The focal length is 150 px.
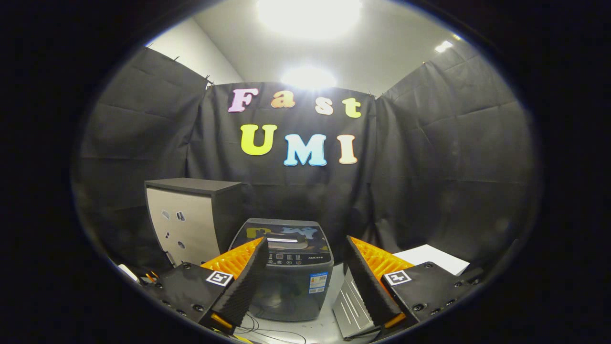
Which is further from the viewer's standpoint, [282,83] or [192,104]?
[282,83]

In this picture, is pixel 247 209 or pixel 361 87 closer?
pixel 247 209

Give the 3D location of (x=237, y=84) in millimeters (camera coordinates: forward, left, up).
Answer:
(1205, 769, 1090)

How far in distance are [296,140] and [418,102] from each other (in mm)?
1047

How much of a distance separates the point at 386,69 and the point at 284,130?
215.4 centimetres

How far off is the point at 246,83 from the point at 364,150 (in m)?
1.444

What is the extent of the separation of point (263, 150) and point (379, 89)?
8.755ft

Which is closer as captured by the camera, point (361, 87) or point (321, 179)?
point (321, 179)

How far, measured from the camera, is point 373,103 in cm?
132.7

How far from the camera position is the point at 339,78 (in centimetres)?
221.3

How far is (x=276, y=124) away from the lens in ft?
4.220

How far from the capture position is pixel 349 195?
1274 mm

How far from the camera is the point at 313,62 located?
1805mm

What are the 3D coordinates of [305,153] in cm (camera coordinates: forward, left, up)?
(127.6, 4.0, 20.5)

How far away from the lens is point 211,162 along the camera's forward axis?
3.650ft

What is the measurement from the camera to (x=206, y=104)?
3.534 ft

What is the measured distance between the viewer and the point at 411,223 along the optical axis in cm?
81.6

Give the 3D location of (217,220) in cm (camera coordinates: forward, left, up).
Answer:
(47.1, 34.1, -19.5)

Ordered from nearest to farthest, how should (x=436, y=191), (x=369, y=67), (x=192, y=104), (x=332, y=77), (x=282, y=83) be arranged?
1. (x=436, y=191)
2. (x=192, y=104)
3. (x=282, y=83)
4. (x=369, y=67)
5. (x=332, y=77)

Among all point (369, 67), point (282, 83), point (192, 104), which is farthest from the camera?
point (369, 67)

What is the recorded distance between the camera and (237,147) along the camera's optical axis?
1.211 metres

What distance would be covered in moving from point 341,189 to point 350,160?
305mm

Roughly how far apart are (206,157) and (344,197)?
125.1 cm
